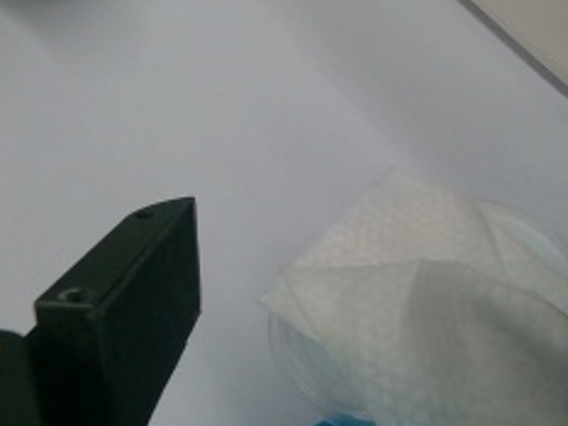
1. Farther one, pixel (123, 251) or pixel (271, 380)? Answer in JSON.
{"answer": "pixel (271, 380)"}
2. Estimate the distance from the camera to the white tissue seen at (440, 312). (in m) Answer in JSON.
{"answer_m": 0.096}
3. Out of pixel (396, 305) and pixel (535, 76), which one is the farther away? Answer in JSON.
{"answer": "pixel (535, 76)"}
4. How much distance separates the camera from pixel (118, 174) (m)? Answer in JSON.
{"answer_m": 0.247}
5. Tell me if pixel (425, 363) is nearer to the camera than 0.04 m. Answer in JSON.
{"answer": false}
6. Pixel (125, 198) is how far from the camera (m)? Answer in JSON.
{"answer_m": 0.239}
